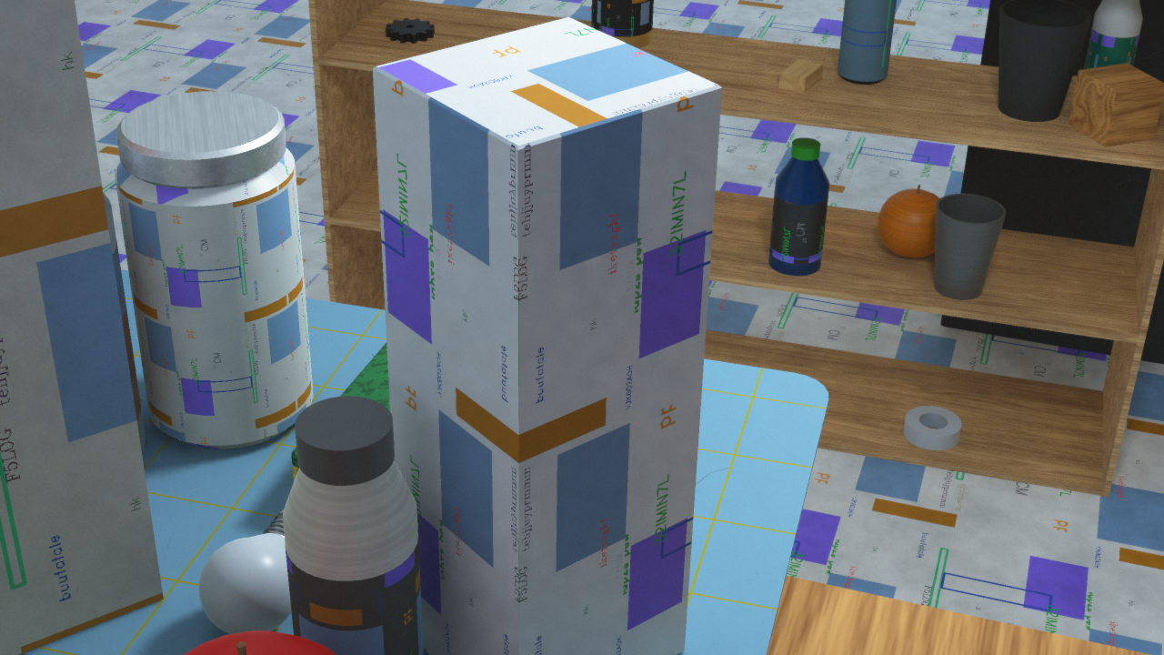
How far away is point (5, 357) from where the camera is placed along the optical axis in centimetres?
50.8

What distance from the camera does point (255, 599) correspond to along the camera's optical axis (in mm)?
552

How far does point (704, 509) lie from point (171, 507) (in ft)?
0.70

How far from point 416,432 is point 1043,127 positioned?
1.23 meters

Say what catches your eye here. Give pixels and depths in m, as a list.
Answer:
- bulb (248, 582): 0.552 m
- jar (215, 267): 0.621 m

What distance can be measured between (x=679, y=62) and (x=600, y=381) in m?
1.30

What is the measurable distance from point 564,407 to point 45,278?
0.17m

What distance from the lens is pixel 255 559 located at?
0.56m

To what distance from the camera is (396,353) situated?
512mm

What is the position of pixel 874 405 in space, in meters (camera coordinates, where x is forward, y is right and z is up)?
(1.867, 0.341, -0.091)

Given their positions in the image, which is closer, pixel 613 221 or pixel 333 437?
pixel 613 221

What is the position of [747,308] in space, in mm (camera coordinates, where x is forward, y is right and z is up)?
(2070, 215, 24)

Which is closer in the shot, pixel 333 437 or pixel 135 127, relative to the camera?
pixel 333 437

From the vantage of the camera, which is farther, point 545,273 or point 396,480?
point 396,480

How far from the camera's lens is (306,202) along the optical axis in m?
2.31

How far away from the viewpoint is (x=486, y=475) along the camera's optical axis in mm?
489

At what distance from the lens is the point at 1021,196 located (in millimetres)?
1920

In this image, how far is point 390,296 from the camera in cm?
50.3
